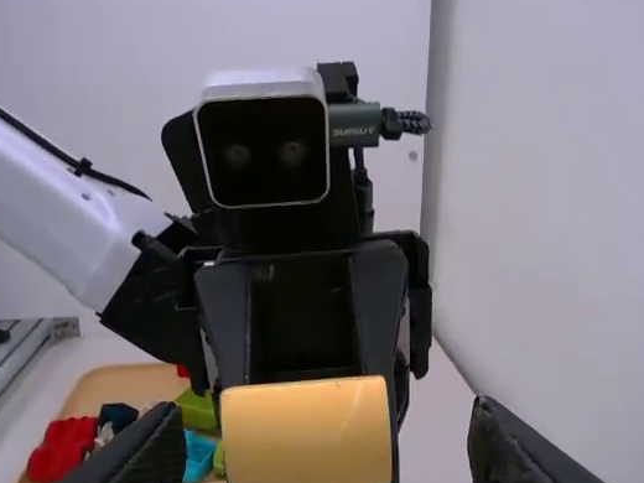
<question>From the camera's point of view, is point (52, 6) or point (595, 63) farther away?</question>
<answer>Point (52, 6) is more distant.</answer>
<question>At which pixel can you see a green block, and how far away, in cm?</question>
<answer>(197, 411), 58.7 cm</answer>
